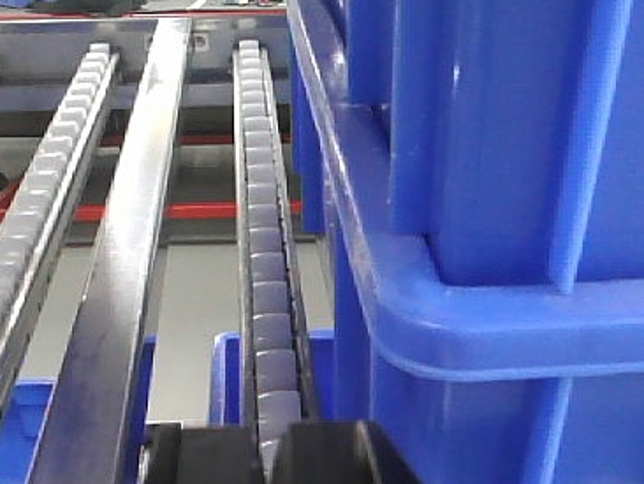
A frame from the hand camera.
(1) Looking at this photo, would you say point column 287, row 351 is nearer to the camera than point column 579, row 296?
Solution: No.
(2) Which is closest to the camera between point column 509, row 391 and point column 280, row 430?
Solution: Point column 509, row 391.
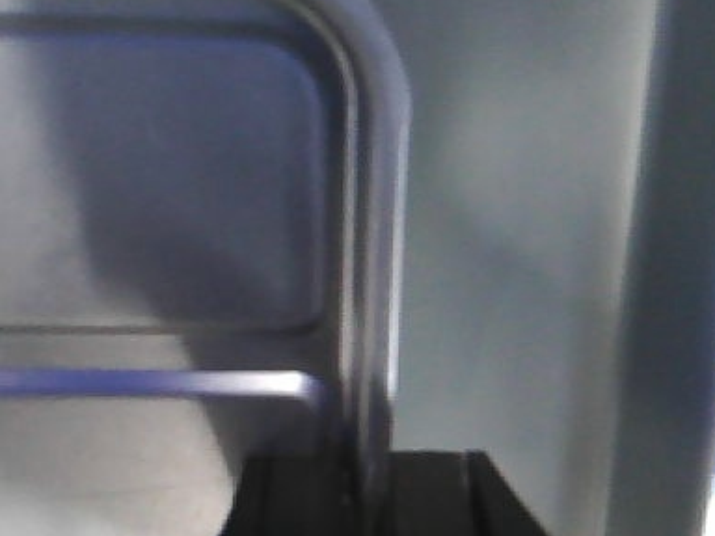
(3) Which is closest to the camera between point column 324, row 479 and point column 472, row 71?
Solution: Point column 324, row 479.
